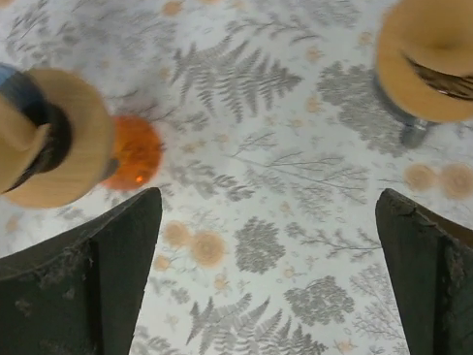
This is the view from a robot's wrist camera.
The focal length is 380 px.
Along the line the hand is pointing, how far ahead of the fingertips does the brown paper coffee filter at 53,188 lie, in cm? That'd be 9.6 cm.
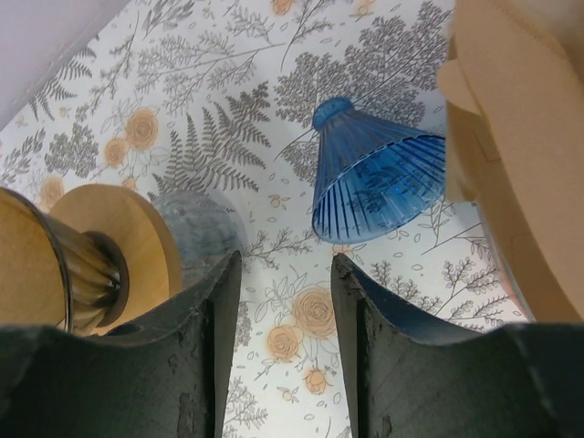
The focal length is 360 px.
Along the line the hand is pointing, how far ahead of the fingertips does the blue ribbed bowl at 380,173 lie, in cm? That'd be 10.8 cm.
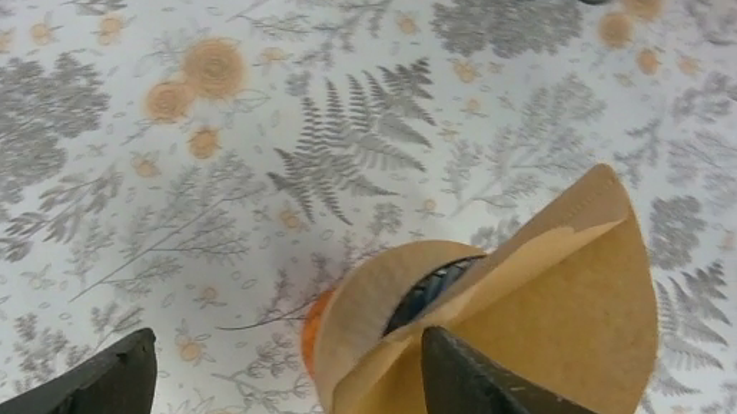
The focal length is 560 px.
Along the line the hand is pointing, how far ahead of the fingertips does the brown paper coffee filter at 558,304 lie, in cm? That'd be 1.8 cm.
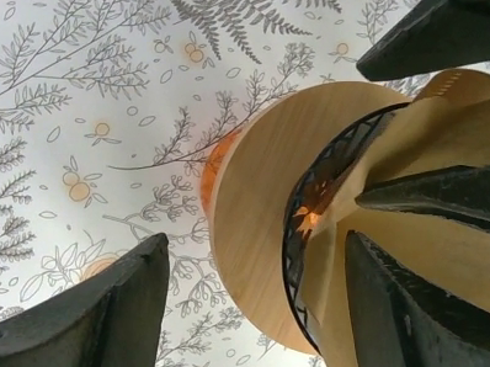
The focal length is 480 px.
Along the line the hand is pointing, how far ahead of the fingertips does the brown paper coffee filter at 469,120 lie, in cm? That'd be 3.2 cm.
